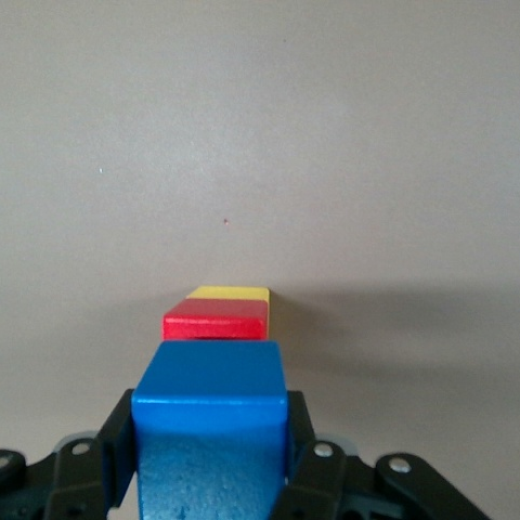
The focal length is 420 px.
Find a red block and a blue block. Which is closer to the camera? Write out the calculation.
Red block: at (218, 322), depth ≈ 19.3 cm
Blue block: at (208, 417), depth ≈ 13.3 cm
Compare the depths: 13.3 < 19.3
Closer to the camera: blue block
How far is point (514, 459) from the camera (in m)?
0.290
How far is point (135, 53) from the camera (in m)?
0.287
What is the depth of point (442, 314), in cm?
28.5
